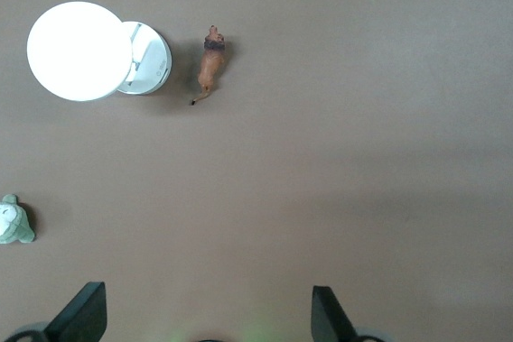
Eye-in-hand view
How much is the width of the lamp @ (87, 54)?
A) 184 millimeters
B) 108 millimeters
B) 108 millimeters
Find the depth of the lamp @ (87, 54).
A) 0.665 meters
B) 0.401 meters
B) 0.401 meters
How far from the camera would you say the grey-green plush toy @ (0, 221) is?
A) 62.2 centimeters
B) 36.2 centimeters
A) 62.2 centimeters
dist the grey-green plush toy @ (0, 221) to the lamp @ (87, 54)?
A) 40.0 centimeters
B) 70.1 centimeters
A) 40.0 centimeters
